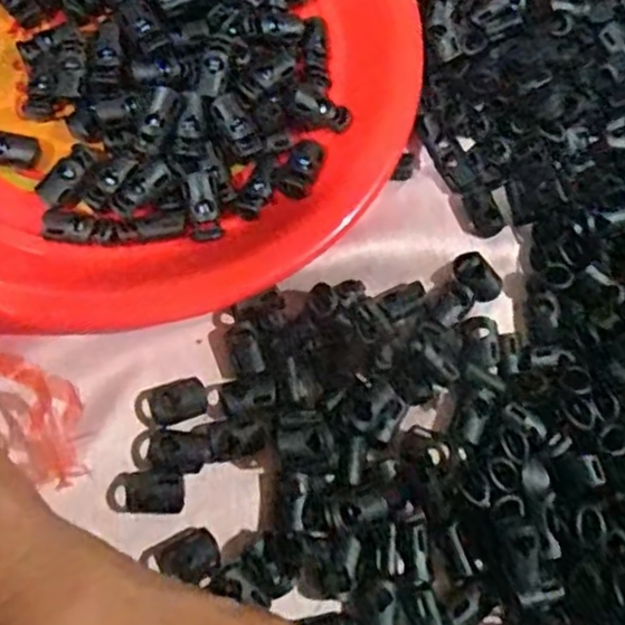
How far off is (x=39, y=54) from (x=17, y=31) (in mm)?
17

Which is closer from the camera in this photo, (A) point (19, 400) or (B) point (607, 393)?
(A) point (19, 400)

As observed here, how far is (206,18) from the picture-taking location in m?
0.295

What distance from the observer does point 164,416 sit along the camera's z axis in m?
0.272

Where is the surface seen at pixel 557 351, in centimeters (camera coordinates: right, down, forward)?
(9.6, 1.3, 29.9)

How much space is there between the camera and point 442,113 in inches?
12.24

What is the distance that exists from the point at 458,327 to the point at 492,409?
0.033 m

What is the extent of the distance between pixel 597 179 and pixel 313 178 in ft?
0.381

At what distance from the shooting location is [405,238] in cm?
30.0

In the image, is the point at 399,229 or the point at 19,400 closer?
the point at 19,400

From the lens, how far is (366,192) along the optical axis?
28.7 centimetres

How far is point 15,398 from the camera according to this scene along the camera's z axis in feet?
0.858

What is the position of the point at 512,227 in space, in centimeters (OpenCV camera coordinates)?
(8.5, -3.8, 31.4)

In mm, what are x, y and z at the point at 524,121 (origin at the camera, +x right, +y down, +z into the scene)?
(90, -82, 304)

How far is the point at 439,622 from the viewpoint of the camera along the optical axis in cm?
26.7

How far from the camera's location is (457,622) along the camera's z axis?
0.885ft

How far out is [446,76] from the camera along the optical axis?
0.316 m

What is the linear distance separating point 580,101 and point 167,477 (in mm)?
222

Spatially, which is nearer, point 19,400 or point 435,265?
point 19,400

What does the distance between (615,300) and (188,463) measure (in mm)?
176

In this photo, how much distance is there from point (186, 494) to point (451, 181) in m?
0.165
